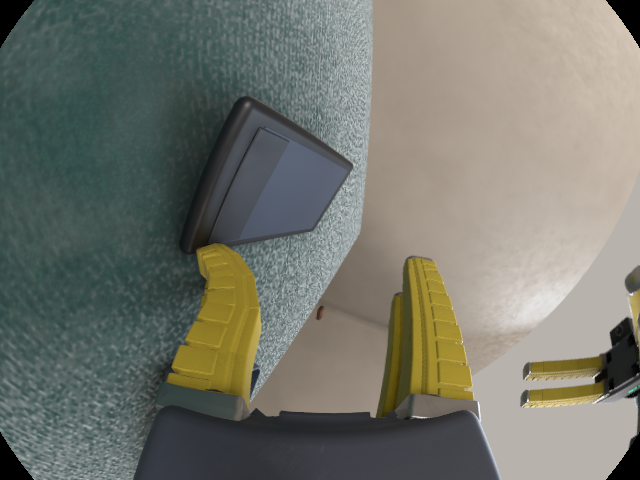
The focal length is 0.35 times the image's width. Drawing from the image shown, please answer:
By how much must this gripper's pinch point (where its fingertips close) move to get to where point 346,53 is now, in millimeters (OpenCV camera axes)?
(36, -264, 73)

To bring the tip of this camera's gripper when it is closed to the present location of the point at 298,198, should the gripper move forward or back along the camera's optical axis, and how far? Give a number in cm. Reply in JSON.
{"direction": "forward", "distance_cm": 3.4}

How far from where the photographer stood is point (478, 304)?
40.68 inches

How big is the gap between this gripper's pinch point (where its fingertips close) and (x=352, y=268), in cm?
122.6

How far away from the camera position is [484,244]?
840 mm

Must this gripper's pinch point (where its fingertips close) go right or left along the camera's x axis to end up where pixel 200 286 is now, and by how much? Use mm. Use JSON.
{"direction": "left", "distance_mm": 81}

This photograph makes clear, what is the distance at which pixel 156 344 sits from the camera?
109mm

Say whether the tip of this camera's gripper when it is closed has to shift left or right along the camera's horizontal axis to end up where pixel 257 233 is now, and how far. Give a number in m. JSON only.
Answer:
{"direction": "left", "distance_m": 0.044}

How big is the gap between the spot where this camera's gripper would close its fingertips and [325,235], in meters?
0.194

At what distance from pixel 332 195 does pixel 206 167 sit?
0.157m

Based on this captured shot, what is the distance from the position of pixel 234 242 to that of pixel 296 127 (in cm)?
8.5

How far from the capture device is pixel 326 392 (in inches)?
47.20

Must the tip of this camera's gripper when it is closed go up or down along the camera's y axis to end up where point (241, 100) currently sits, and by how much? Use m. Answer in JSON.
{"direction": "up", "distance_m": 0.088}

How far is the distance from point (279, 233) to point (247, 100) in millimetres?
124

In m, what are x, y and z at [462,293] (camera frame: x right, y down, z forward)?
(0.791, 0.297, 1.051)

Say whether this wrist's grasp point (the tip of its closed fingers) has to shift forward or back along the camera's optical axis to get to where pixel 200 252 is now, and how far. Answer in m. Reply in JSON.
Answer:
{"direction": "back", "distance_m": 0.033}

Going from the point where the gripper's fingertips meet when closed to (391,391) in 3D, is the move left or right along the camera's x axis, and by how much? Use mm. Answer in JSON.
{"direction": "right", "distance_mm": 34}

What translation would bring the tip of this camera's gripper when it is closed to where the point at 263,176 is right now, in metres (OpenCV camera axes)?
(-0.031, -0.061, -0.021)

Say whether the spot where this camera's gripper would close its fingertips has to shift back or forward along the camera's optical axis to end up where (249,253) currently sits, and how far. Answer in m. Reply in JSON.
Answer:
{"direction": "forward", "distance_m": 0.038}

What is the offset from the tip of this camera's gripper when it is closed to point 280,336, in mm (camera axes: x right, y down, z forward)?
(-53, 110, 146)
